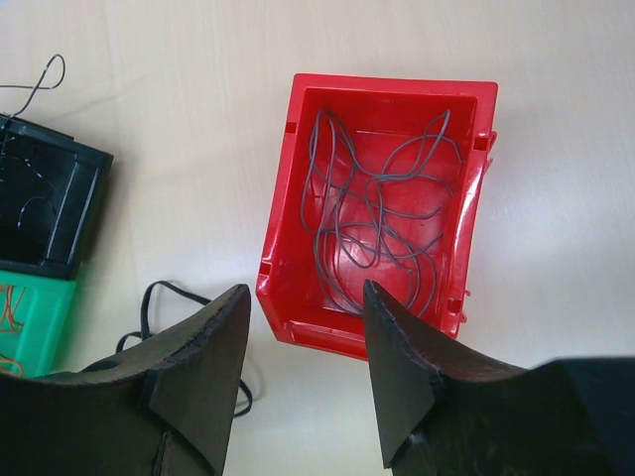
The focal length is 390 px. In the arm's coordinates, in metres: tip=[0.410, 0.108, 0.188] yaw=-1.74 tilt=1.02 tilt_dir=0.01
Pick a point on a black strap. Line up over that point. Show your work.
Black strap: pixel (144, 301)
Where the gripper would land: (374, 289)
Gap right in the image: about -0.210 m
Gap up in the image: about -0.010 m
Image right, in the arm's axes = (cos(yaw), sin(yaw)) = (cos(-1.74), sin(-1.74)) = (-0.168, -0.986)
Image up, in the arm's axes = (-sin(yaw), cos(yaw)) = (0.986, -0.168)
Move = gap right * image right + gap up * image up = -0.210 * (-0.168, -0.986) + (-0.010) * (0.986, -0.168) = (0.025, 0.209) m
Goal = tip + move = (0.410, 0.108) + (0.025, 0.209) = (0.435, 0.317) m
Distance to move = sqrt(0.025^2 + 0.209^2) = 0.210 m
Lined up before moving (within 0.02 m)? 0.210 >= 0.02, so no
